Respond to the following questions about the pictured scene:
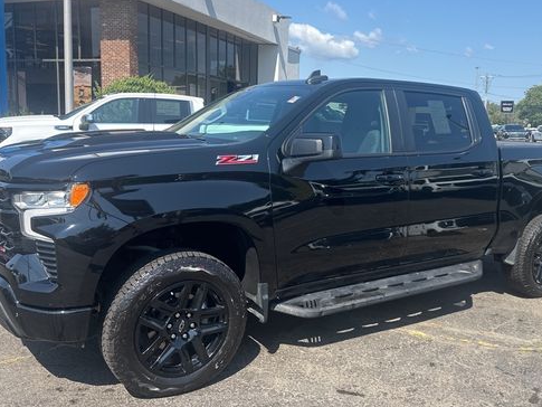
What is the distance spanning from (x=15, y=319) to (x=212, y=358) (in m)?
1.16

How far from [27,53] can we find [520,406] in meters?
23.9

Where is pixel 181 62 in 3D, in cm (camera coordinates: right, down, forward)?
(-395, -626, 2508)

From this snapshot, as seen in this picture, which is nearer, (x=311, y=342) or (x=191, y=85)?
(x=311, y=342)

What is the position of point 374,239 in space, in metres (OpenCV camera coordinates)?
(0.76, 0.27, 4.10)

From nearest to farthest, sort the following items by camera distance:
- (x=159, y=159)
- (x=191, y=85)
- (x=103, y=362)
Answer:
(x=159, y=159)
(x=103, y=362)
(x=191, y=85)

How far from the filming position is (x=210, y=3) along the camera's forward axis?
23731 millimetres

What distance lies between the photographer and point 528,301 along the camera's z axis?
5.31 meters

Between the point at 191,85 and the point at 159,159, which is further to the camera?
the point at 191,85

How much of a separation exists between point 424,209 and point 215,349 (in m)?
1.92

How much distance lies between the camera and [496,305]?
5.18m

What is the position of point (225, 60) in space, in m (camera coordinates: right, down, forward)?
(-2.38, -7.44, 29.44)

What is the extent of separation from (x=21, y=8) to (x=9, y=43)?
4.98ft

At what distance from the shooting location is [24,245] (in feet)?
10.4

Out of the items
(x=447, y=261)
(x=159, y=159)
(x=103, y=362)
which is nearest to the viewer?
(x=159, y=159)

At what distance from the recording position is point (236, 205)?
11.3ft

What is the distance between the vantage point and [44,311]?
10.3ft

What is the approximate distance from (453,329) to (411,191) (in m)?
1.25

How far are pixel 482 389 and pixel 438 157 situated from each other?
179 cm

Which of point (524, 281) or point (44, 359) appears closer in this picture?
point (44, 359)

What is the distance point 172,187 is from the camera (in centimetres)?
328

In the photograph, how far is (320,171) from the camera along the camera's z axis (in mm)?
3781

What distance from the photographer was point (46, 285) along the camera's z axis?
310 centimetres
